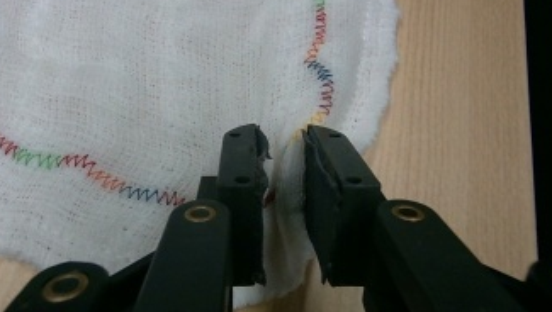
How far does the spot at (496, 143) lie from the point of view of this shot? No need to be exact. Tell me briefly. Somewhere near 13 cm.
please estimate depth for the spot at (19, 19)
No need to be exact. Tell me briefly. The camera is 11 cm from the spot at (19, 19).
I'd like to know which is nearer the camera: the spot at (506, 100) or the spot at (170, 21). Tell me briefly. The spot at (170, 21) is the nearer one.
